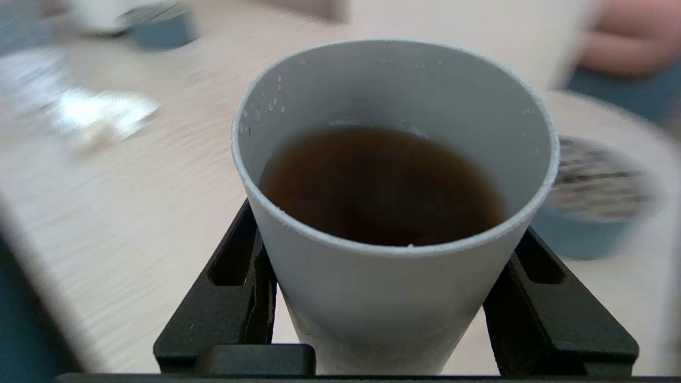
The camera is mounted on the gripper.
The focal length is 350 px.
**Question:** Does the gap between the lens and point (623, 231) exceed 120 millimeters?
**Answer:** yep

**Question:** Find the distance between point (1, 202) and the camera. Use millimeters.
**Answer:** approx. 355 millimeters

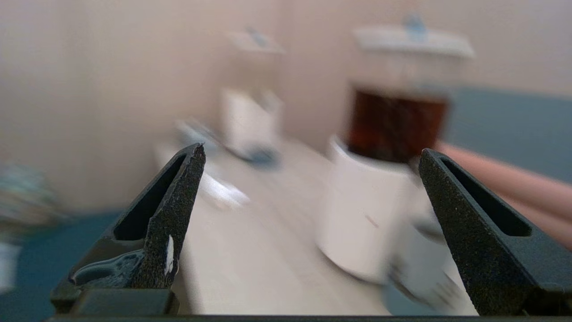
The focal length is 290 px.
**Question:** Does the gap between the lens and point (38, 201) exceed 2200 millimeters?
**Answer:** nope

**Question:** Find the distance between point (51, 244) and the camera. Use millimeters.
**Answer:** approx. 1009 millimeters

